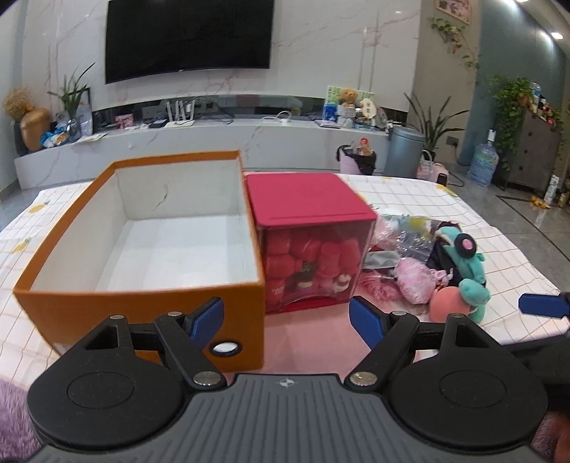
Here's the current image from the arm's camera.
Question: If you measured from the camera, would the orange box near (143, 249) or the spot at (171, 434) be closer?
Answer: The spot at (171, 434)

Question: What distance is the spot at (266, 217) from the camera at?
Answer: About 23.2 cm

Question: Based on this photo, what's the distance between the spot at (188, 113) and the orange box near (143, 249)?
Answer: About 161.0 cm

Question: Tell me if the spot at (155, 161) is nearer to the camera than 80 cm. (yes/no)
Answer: Yes

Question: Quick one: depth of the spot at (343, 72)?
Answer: About 164.8 cm

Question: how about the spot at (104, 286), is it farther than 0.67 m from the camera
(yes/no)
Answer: No

